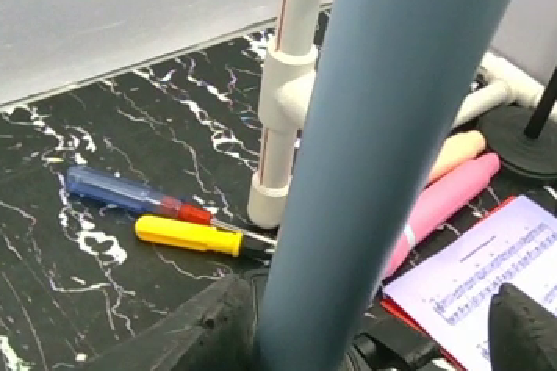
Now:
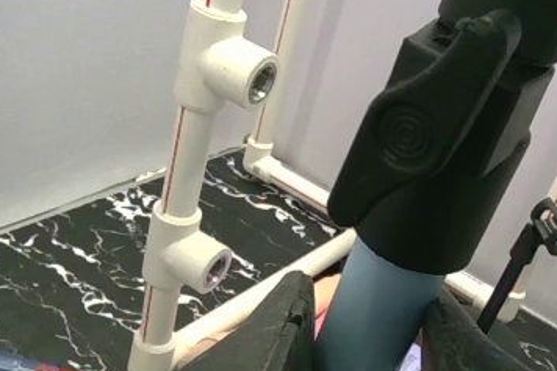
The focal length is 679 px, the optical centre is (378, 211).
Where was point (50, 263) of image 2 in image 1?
[185, 99]
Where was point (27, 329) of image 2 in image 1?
[159, 162]
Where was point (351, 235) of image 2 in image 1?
[493, 87]
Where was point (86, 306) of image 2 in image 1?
[215, 144]
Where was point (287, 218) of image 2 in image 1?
hidden
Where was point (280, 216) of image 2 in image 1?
hidden
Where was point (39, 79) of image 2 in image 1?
out of view
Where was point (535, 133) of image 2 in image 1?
out of view
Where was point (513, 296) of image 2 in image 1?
out of view
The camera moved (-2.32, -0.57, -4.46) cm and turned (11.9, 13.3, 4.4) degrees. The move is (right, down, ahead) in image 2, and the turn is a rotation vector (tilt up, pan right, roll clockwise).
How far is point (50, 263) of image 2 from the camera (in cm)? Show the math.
In image 1: (185, 99)
Lens distortion: small
With the camera's turn undone = (185, 99) rotated by (-11.9, -13.3, -4.4) degrees = (-1, 260)
Shift in x = -1 - 50 = -51 px
Pixels from centre = -1 - 378 = -379 px
Depth = (focal length × move right - pixels from centre × move ahead) / shift = (679 × (-2.32) - (-379) × (-4.46)) / (-51) = (-1575.28 - 1690.34) / (-51) = -3265.62 / (-51) = 64.0 cm
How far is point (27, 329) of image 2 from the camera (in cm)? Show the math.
In image 1: (159, 162)
Lens distortion: small
With the camera's turn undone = (159, 162) rotated by (-11.9, -13.3, -4.4) degrees = (-34, 332)
Shift in x = -34 - 27 = -61 px
Pixels from centre = -34 - 378 = -412 px
Depth = (focal length × move right - pixels from centre × move ahead) / shift = (679 × (-2.32) - (-412) × (-4.46)) / (-61) = (-1575.28 - 1837.52) / (-61) = -3412.8 / (-61) = 55.9 cm
